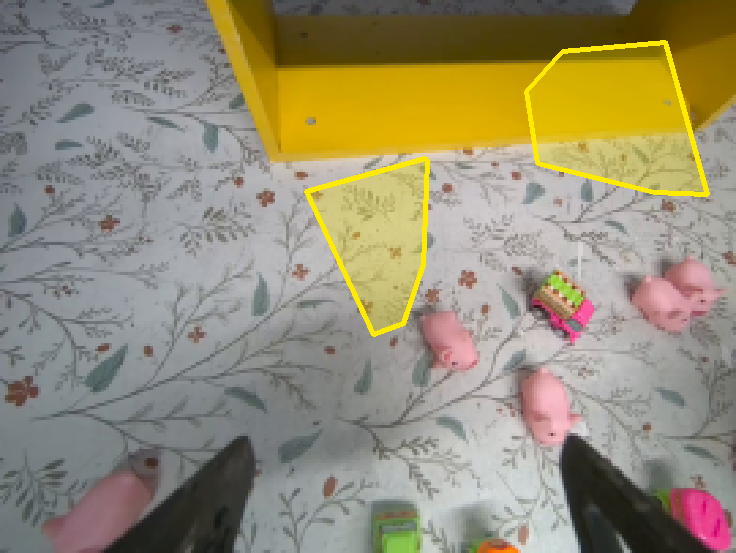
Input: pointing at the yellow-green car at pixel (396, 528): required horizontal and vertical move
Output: 5 millimeters to the left / 120 millimeters down
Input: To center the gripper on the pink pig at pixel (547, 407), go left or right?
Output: right
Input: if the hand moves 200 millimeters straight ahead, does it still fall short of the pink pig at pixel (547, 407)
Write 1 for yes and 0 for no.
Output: 0
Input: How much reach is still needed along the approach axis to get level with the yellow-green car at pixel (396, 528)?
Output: 41 millimeters
